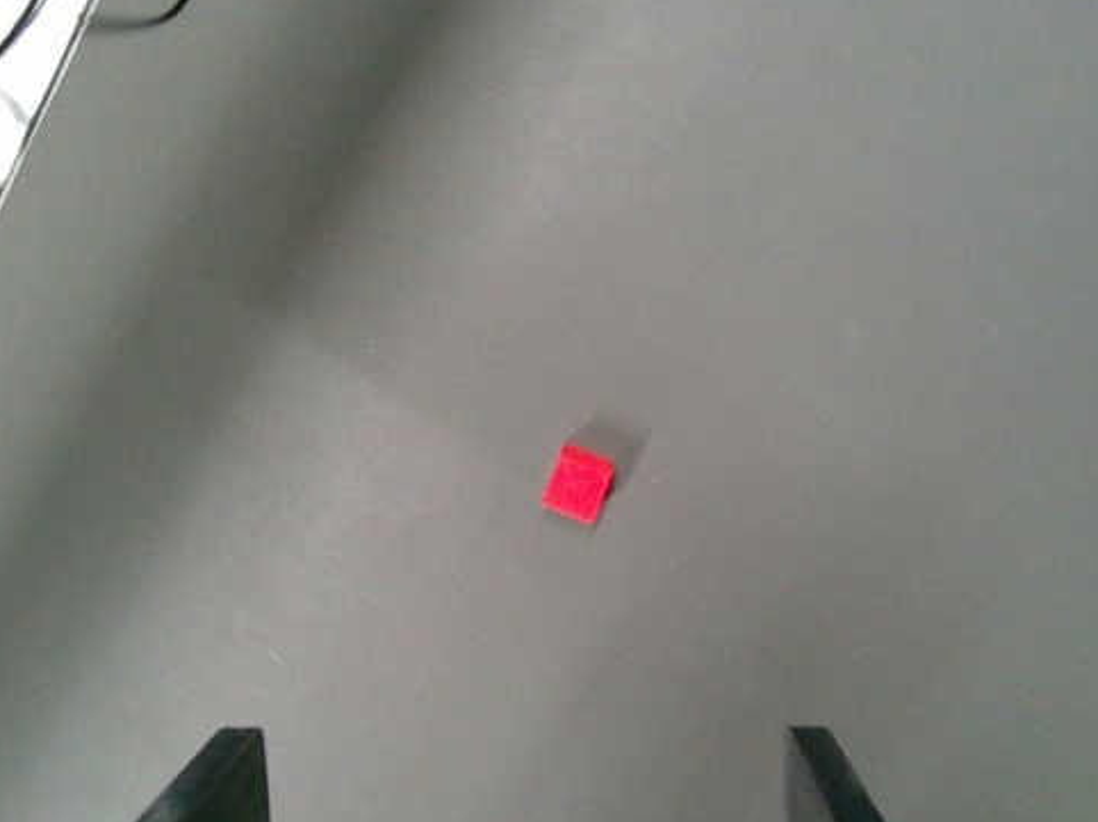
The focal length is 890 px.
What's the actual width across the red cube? 3.6 cm
